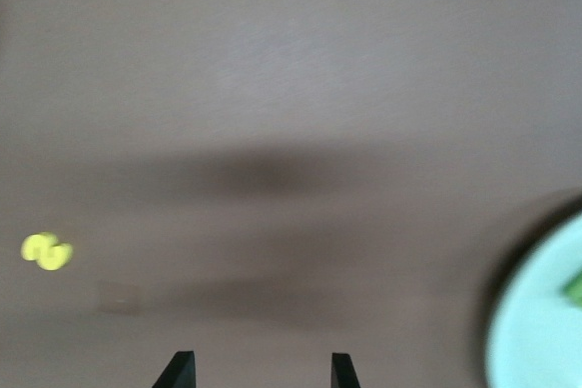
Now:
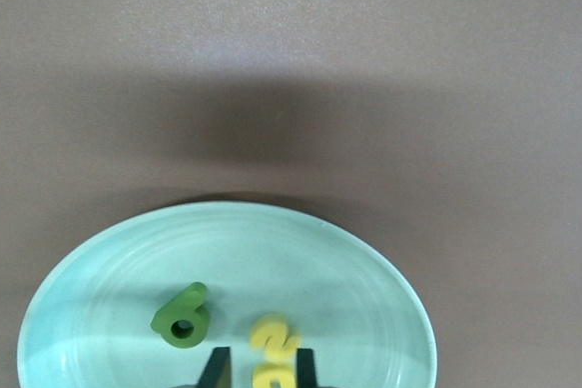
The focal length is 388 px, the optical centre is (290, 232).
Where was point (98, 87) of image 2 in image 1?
[539, 123]
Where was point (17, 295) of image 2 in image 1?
[453, 290]
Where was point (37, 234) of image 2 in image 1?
[478, 238]
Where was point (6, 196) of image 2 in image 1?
[462, 213]
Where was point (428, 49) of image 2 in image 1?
out of view
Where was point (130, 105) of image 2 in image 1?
[559, 131]
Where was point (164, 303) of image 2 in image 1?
[568, 277]
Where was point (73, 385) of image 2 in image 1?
[504, 354]
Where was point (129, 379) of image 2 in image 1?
[533, 347]
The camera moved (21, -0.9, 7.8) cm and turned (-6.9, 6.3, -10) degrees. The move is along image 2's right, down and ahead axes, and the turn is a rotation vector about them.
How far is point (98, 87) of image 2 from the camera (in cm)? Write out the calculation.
Match in image 1: (539, 123)
Lens distortion: small
With the camera's turn undone = (539, 123) rotated by (6.9, -6.3, 10) degrees = (508, 120)
Parallax in x = 508 - 98 = 410 px
Pixels from centre = 508 - 290 = 218 px
Depth = (focal length · move right - pixels from centre · move ahead) / parallax = (388 · 21 - 218 · 7.8) / 410 = (8148 - 1700.4) / 410 = 6447.6 / 410 = 15.7 cm
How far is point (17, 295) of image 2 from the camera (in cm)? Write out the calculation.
Match in image 1: (453, 290)
Lens distortion: small
With the camera's turn undone = (453, 290) rotated by (6.9, -6.3, 10) degrees = (395, 264)
Parallax in x = 395 - 17 = 378 px
Pixels from centre = 395 - 290 = 105 px
Depth = (focal length · move right - pixels from centre · move ahead) / parallax = (388 · 21 - 105 · 7.8) / 378 = (8148 - 819) / 378 = 7329 / 378 = 19.4 cm
